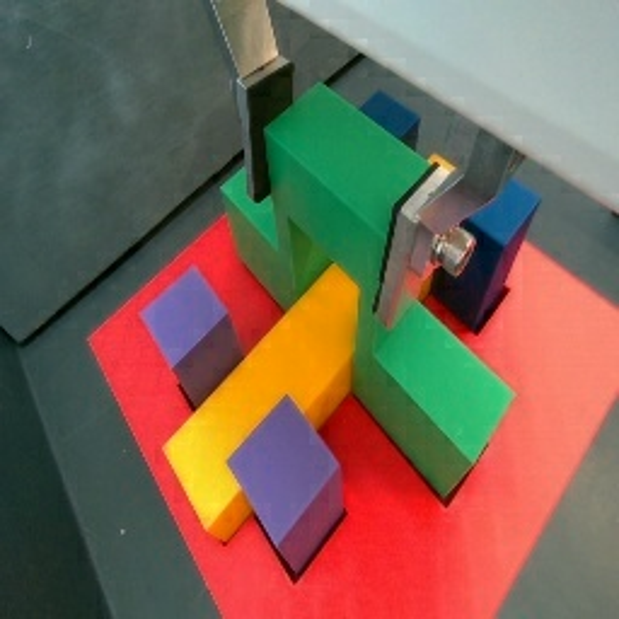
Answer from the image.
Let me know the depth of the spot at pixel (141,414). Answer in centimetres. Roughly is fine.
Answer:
about 21cm
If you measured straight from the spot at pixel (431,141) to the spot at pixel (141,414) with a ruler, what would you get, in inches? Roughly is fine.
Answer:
about 12in
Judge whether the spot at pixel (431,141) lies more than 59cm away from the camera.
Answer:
no
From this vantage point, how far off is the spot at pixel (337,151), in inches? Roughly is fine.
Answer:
about 6in
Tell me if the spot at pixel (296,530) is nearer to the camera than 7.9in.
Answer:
yes
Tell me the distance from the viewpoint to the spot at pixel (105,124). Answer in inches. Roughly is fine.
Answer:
about 13in
